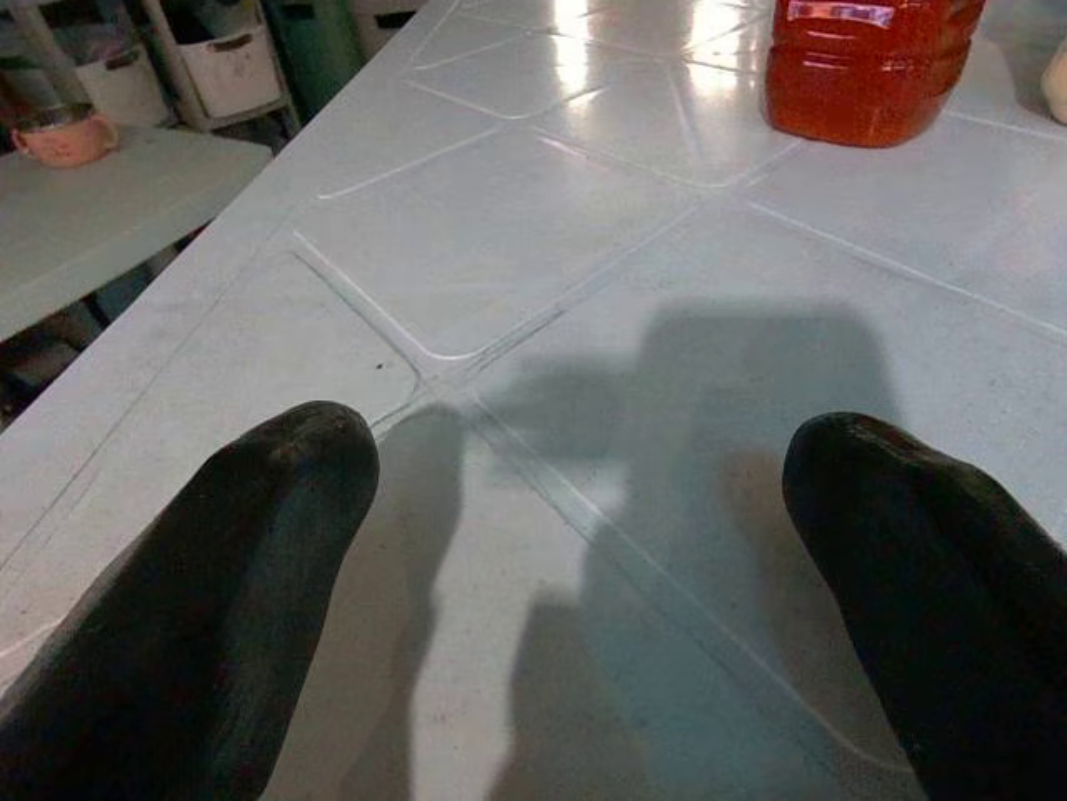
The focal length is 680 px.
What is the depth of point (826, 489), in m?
0.090
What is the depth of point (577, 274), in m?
0.181
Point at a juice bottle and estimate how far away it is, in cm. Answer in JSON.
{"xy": [866, 65], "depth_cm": 19.9}
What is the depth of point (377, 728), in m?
0.096
